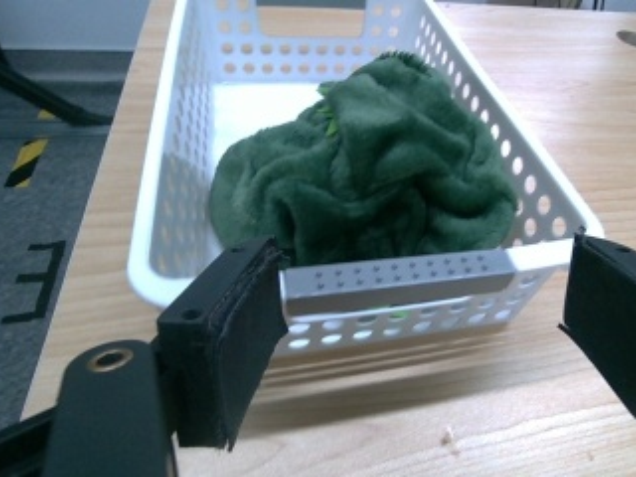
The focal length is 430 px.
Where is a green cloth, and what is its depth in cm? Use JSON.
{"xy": [368, 181], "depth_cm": 18.6}
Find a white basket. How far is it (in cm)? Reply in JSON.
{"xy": [241, 76], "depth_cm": 33.4}
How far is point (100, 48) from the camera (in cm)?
130.9
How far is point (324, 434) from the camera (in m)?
0.180
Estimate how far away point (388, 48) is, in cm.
34.4
